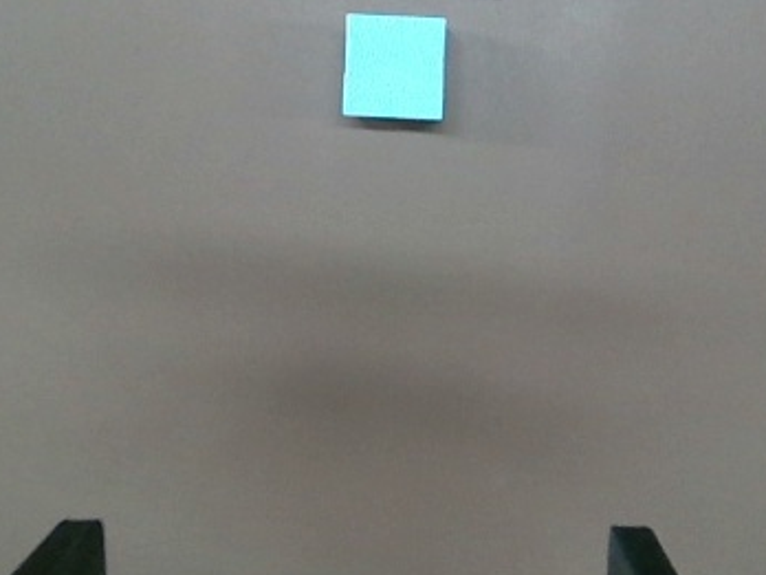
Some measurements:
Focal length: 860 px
Please estimate how far the blue block @ (395, 53) lies ahead of the gripper tips along its pointing axis. Round it.
38 centimeters
you need to point at the blue block @ (395, 53) - up or down in your camera picture?
up
